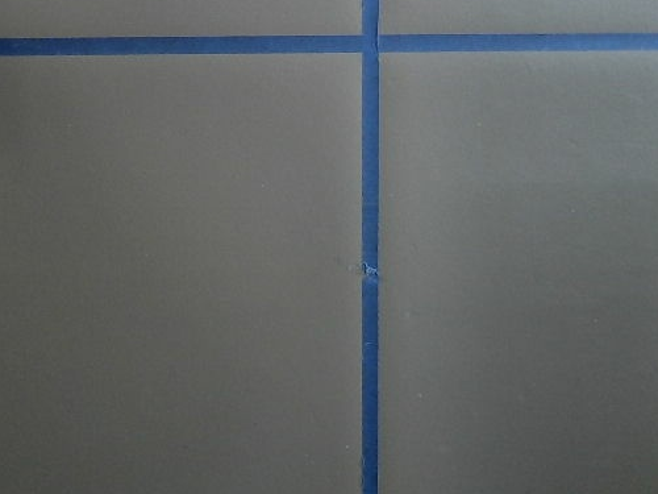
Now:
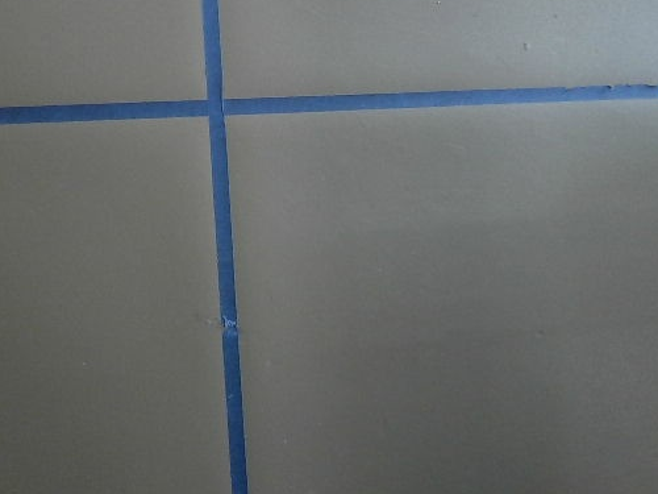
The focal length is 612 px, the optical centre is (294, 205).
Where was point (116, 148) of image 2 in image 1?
[266, 82]
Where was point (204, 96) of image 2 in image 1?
[359, 31]
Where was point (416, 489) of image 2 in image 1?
[554, 458]
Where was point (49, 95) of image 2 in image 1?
[203, 26]
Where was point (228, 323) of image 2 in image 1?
[369, 270]
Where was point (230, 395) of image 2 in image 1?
[367, 343]
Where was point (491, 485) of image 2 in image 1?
[636, 463]
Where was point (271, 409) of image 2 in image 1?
[408, 360]
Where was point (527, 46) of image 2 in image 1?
out of view
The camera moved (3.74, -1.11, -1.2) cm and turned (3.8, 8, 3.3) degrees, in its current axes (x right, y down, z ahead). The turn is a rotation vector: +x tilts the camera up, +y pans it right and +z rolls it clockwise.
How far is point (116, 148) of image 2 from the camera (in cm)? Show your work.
Same point in image 1: (266, 82)
Lens distortion: small
With the camera's turn undone = (266, 82) rotated by (-3.8, -8, -3.3) degrees = (174, 126)
Parallax in x = 174 - 116 = 58 px
Pixels from centre = 174 - 294 = -120 px
Depth = (focal length * move right - pixels from centre * move ahead) / parallax = (612 * 3.74 - (-120) * (-1.2)) / 58 = (2288.88 - 144) / 58 = 2144.88 / 58 = 37.0 cm
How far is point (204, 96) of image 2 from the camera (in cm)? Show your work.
Same point in image 1: (359, 31)
Lens distortion: small
With the camera's turn undone = (359, 31) rotated by (-3.8, -8, -3.3) degrees = (264, 74)
Parallax in x = 264 - 204 = 60 px
Pixels from centre = 264 - 294 = -30 px
Depth = (focal length * move right - pixels from centre * move ahead) / parallax = (612 * 3.74 - (-30) * (-1.2)) / 60 = (2288.88 - 36) / 60 = 2252.88 / 60 = 37.5 cm
